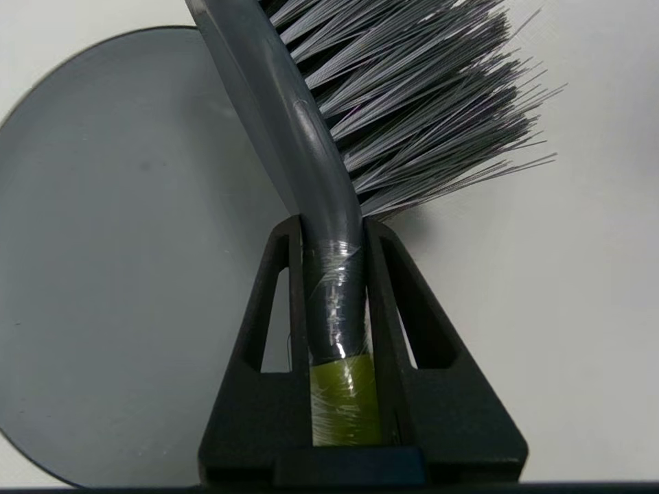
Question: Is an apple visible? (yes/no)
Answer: no

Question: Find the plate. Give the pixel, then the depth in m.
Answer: [117, 274], 0.23 m

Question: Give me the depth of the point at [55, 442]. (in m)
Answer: about 0.20 m

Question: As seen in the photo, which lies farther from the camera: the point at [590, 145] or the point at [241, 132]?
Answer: the point at [241, 132]

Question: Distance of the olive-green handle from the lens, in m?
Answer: about 0.11 m

